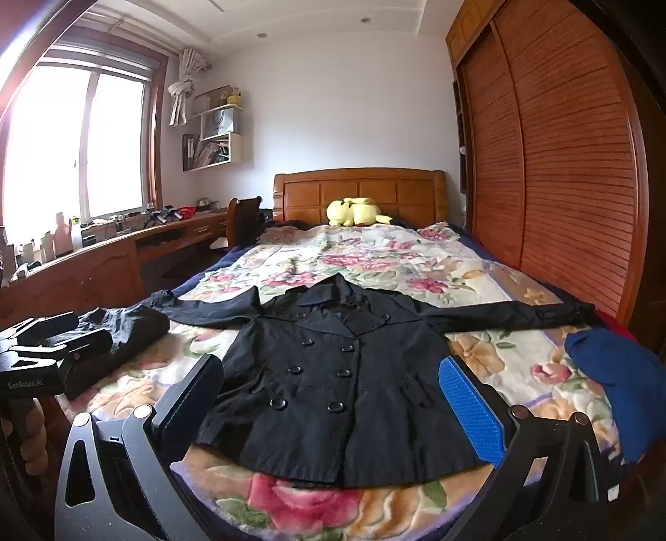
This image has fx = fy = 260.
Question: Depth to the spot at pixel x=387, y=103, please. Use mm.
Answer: It's 1692 millimetres away.

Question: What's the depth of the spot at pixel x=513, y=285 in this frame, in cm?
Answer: The camera is 64 centimetres from the spot at pixel x=513, y=285.

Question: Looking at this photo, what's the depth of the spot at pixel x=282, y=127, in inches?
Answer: The camera is 75 inches from the spot at pixel x=282, y=127.

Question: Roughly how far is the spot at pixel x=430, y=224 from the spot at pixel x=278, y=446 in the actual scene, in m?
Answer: About 1.88 metres apart.

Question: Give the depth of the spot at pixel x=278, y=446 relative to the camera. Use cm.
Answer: Roughly 28 centimetres.

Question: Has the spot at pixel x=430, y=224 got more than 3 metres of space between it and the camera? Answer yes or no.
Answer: no

